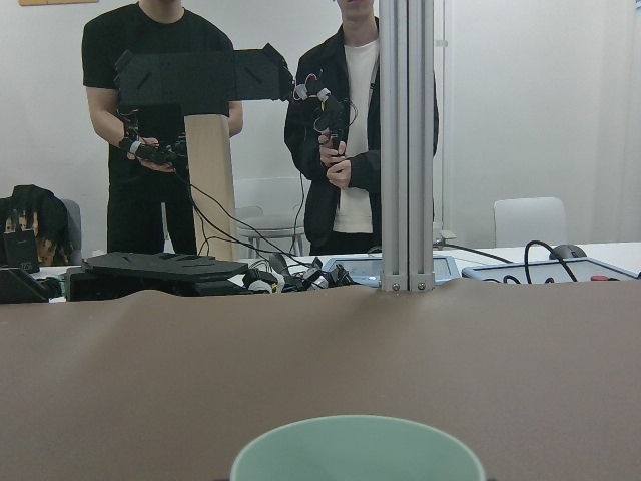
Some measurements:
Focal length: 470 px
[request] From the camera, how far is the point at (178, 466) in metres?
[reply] 0.29
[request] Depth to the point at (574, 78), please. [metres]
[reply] 2.38
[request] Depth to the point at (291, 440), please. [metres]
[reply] 0.21
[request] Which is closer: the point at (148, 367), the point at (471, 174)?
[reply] point at (148, 367)
